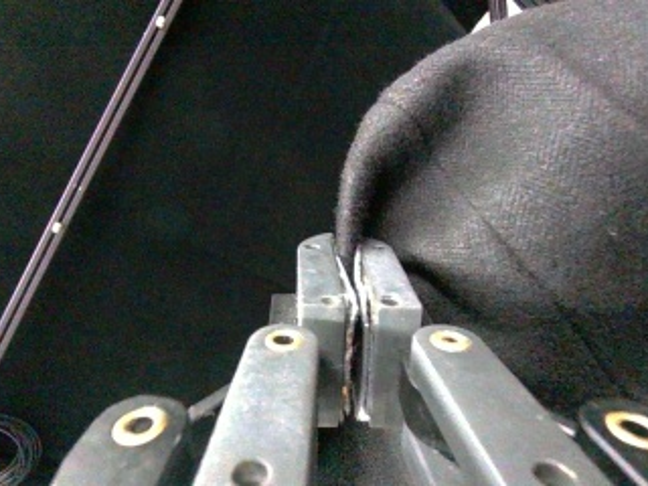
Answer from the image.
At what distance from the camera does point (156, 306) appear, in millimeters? roughly 1189 millimeters
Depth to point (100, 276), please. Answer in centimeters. roughly 111.2 centimeters
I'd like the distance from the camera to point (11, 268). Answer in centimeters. roughly 102.2 centimeters
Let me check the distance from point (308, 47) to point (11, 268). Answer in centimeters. roughly 93.2 centimeters
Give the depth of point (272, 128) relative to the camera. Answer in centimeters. roughly 118.2 centimeters
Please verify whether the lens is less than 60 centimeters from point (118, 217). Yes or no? no
